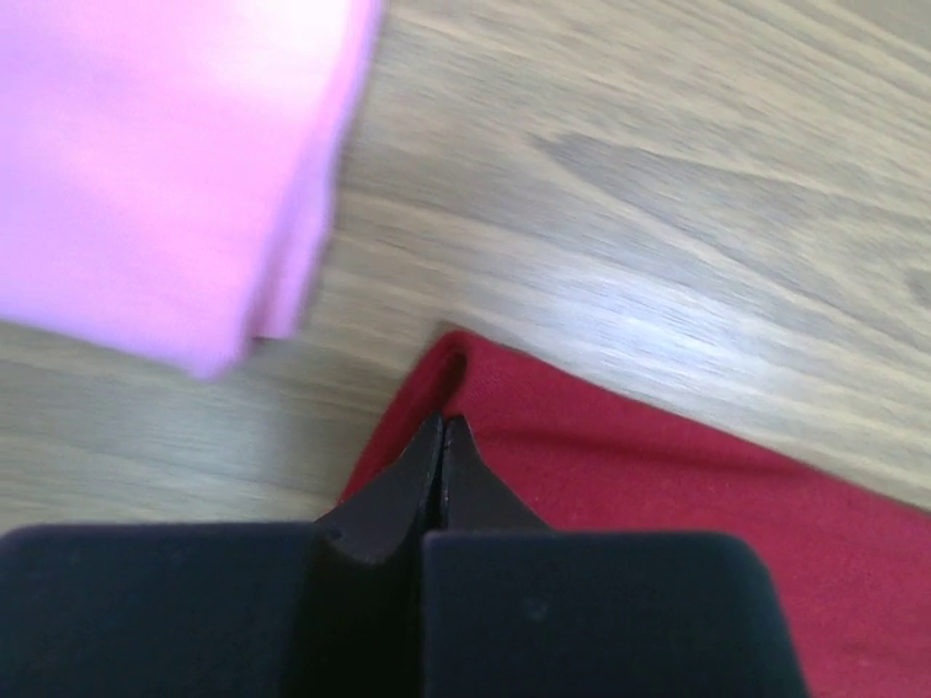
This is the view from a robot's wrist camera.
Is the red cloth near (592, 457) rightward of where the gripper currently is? yes
